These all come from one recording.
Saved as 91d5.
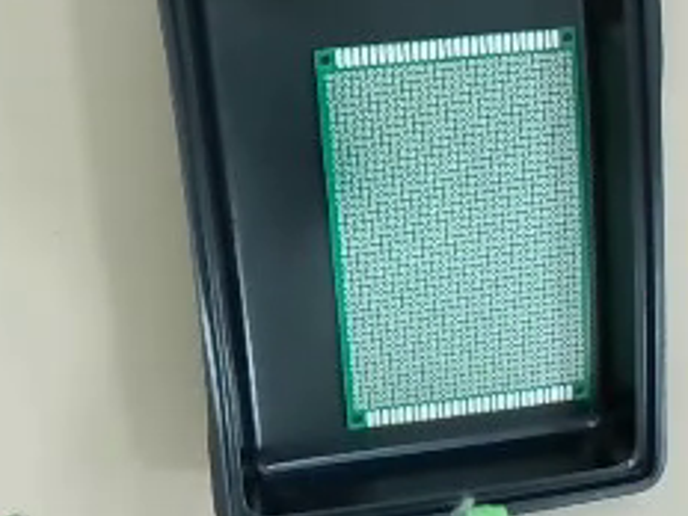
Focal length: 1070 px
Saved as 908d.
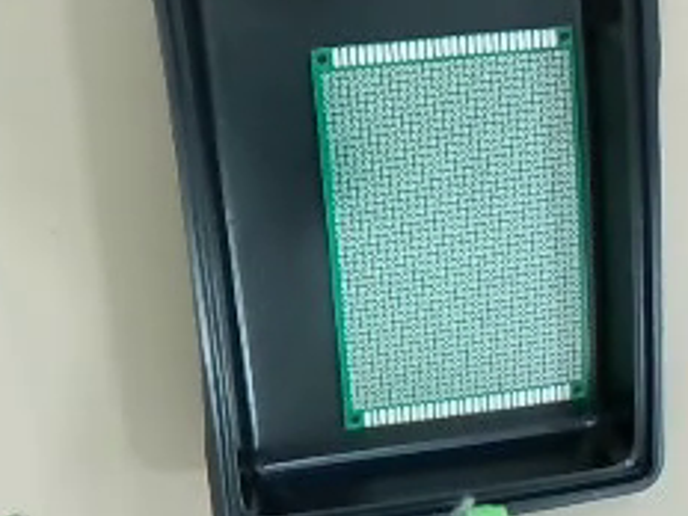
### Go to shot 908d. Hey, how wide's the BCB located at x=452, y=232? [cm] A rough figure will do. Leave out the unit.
8

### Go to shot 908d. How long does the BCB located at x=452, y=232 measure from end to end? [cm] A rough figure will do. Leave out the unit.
12

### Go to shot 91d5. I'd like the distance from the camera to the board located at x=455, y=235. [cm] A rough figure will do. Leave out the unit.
32

